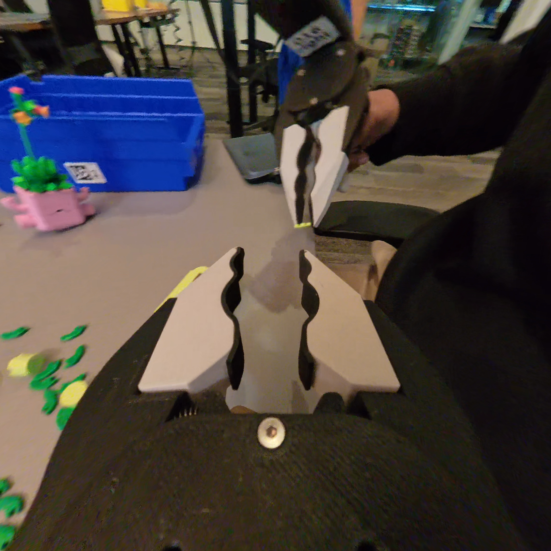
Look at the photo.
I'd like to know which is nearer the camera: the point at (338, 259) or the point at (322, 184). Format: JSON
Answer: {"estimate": "point at (322, 184)"}
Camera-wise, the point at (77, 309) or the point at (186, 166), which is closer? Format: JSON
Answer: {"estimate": "point at (77, 309)"}
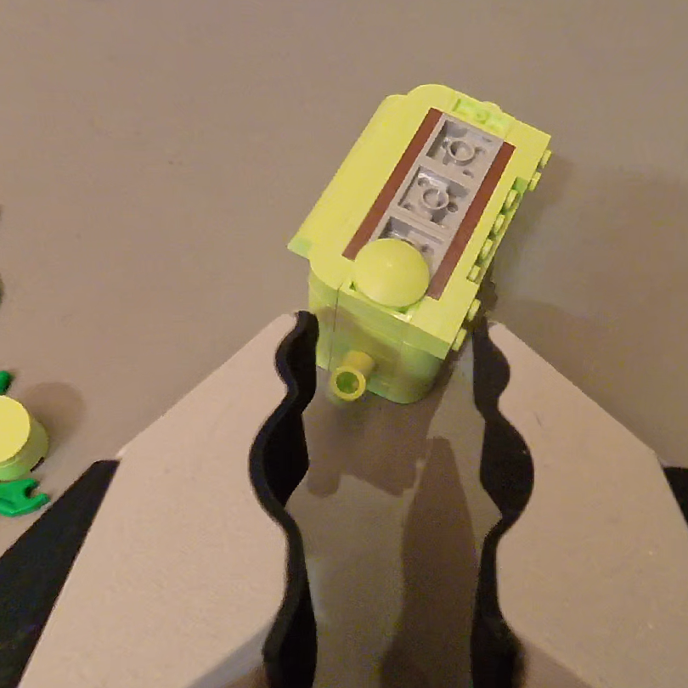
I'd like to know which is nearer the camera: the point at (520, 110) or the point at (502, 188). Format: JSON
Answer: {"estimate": "point at (502, 188)"}
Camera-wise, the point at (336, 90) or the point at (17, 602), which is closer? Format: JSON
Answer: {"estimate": "point at (17, 602)"}
